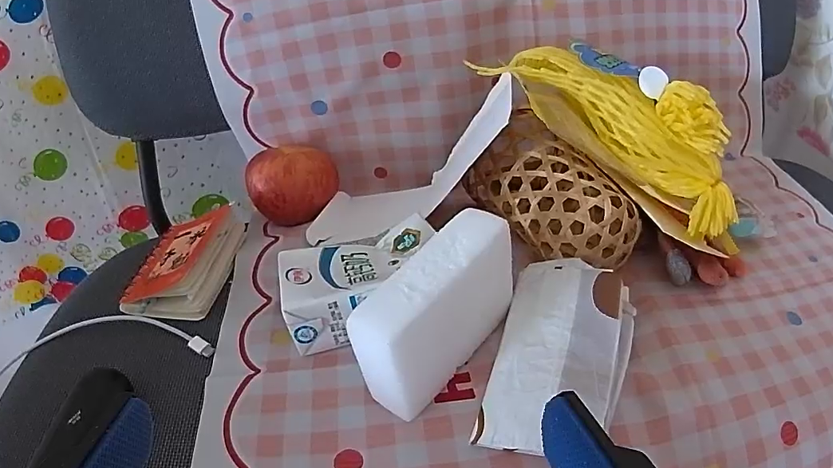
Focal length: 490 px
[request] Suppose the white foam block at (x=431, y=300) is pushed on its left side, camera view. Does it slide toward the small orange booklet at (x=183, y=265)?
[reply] No.
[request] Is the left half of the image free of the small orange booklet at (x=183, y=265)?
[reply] No.
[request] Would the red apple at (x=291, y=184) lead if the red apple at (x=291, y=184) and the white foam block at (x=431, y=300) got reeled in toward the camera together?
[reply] No.
